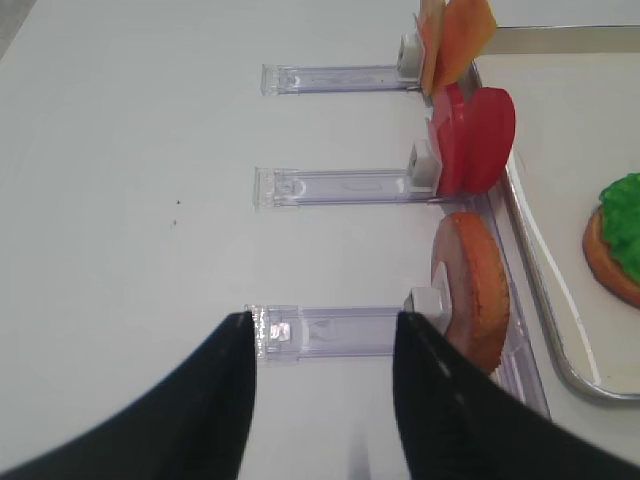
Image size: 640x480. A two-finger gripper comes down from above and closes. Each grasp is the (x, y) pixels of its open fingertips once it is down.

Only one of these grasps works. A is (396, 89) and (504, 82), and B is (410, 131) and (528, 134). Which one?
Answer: B

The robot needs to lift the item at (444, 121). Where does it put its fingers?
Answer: [[417, 126], [524, 150]]

